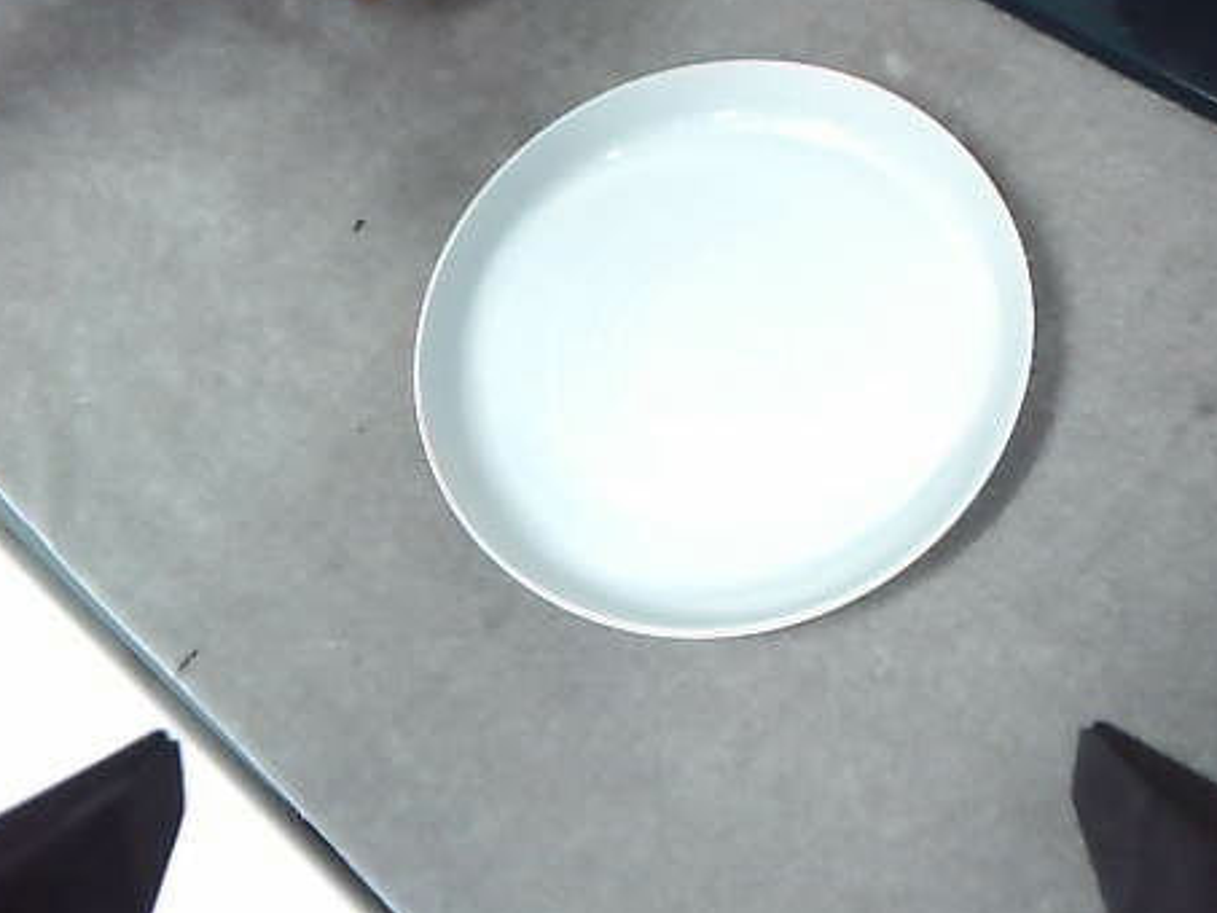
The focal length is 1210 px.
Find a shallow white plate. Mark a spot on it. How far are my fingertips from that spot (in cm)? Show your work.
Where the fingertips would meet: pixel (638, 765), depth ≈ 12.3 cm
Shallow white plate: pixel (724, 342), depth ≈ 37.4 cm
Forward = object depth - fingertip depth = 37.4 - 12.3 = 25.1 cm
Right of the fingertips ≈ 2.9 cm
Down from the fingertips ≈ -7.1 cm
Straight-line distance = sqrt(forward^2 + right^2 + down^2) = sqrt(25.1^2 + 2.9^2 + (-7.1)^2) = 26.2 cm
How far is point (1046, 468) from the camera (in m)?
0.342
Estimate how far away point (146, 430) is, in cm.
41.9
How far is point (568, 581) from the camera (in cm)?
35.4
